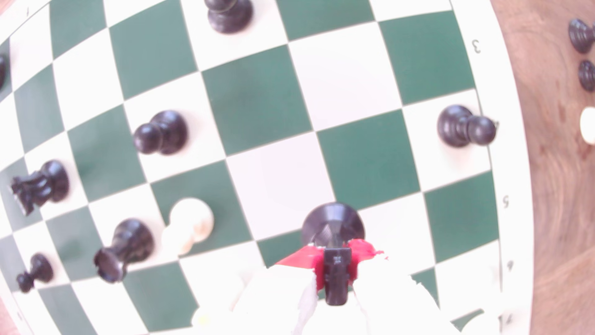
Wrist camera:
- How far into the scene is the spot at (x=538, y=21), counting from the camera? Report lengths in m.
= 0.148
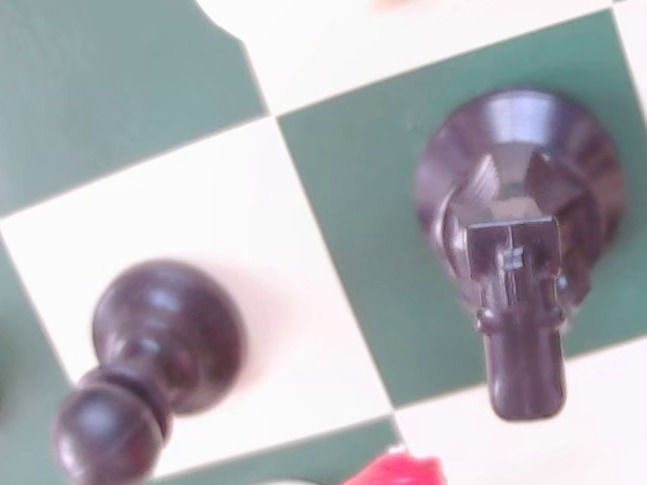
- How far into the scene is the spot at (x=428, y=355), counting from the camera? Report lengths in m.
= 0.130
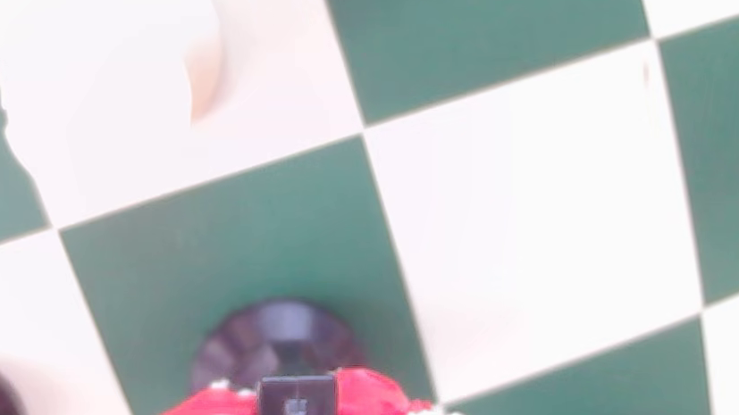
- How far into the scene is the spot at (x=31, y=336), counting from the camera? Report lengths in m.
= 0.130
